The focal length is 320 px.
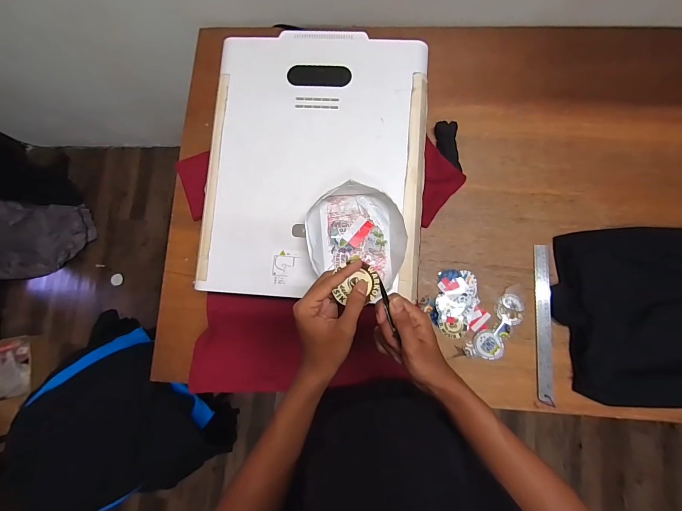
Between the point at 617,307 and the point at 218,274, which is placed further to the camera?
the point at 617,307

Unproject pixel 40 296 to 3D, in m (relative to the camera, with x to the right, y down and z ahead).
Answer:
(-1.537, 0.211, 1.648)

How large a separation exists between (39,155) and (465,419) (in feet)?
7.671

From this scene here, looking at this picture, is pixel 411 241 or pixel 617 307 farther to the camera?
pixel 617 307

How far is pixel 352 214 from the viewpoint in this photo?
57.3cm

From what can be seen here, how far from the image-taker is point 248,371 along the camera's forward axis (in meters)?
0.674

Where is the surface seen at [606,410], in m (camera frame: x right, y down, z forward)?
(0.547, 0.320, 0.665)

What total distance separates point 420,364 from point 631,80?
0.889 m

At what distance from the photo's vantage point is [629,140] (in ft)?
2.348

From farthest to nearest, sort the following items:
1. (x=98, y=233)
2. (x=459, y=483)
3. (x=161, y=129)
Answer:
1. (x=161, y=129)
2. (x=98, y=233)
3. (x=459, y=483)

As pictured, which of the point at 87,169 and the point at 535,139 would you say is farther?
the point at 87,169

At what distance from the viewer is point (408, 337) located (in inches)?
15.60

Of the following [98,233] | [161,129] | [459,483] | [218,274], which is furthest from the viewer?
[161,129]

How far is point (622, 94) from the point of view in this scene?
2.491ft

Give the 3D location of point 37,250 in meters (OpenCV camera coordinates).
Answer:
(-1.560, -0.025, 1.659)

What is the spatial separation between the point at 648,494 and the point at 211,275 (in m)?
1.944

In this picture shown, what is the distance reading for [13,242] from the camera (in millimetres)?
1581

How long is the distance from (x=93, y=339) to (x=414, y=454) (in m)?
1.019

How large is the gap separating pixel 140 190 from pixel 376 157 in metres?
1.589

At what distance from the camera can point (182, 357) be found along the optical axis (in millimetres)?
759

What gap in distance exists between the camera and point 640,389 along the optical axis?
67.6cm

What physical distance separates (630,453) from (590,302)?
3.972 feet

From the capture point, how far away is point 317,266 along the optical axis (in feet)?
1.740
